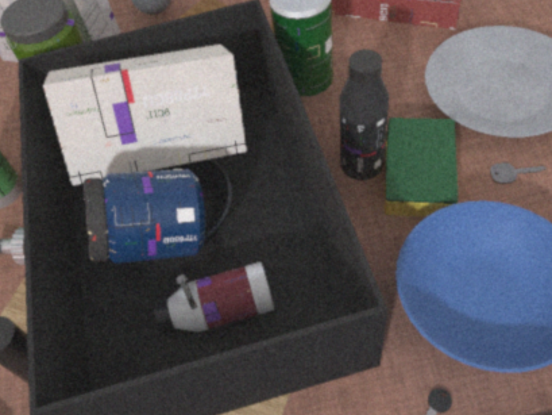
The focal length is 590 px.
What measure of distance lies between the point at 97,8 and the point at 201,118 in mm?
272

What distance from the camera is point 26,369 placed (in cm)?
50.6

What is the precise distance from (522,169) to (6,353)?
1.719ft

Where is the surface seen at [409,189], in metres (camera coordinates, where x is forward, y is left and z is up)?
(0.582, -0.133, 0.017)

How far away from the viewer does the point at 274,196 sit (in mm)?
630

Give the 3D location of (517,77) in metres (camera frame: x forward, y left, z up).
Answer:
(0.690, -0.283, 0.152)

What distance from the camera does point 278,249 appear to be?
592 mm

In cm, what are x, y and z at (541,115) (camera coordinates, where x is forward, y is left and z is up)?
(64.9, -29.4, 10.1)

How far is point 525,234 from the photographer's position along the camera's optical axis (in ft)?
1.795

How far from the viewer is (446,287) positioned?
549mm

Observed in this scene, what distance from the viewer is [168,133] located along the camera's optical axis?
1.846 ft

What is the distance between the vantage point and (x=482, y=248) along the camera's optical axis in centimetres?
56.3

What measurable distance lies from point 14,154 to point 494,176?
1.808 feet

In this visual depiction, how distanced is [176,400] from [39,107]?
0.357m

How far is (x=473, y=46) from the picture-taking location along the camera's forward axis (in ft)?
2.341

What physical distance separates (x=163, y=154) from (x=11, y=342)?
21.4 centimetres

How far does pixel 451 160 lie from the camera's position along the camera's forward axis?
1.960ft
